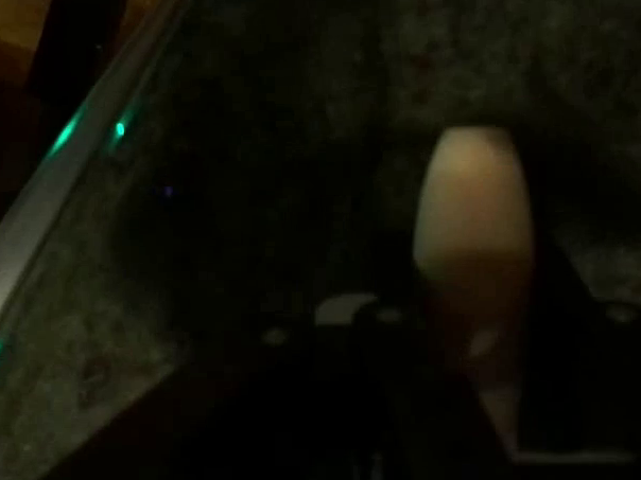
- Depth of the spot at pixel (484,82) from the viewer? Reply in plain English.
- That's 0.180m.
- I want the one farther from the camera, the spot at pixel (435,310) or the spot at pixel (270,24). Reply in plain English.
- The spot at pixel (270,24), I'd say.
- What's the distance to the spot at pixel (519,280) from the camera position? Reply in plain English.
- Maybe 0.146m.
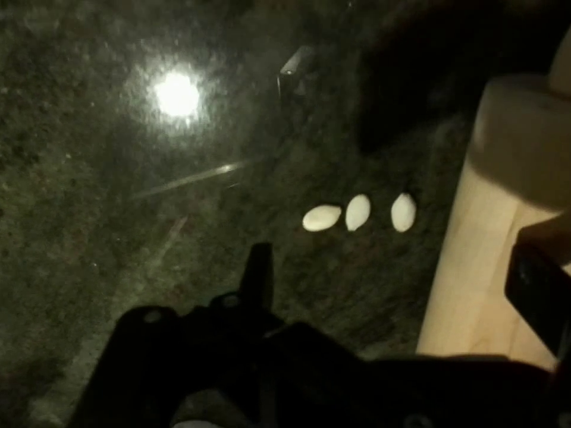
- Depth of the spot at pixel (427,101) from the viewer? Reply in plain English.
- That's 0.193m.
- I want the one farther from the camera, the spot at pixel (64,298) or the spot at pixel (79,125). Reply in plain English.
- The spot at pixel (64,298), I'd say.
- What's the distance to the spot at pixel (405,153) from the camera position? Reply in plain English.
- Maybe 0.207m.
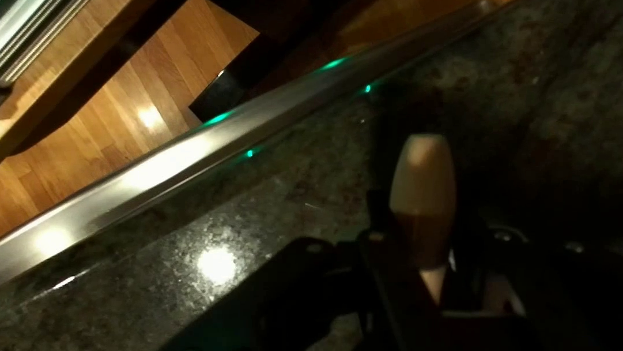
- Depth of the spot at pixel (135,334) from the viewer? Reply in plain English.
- That's 0.209m.
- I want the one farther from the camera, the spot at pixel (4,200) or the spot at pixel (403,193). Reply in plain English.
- The spot at pixel (4,200), I'd say.
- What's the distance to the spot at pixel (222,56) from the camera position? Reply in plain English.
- Maybe 1.105m.
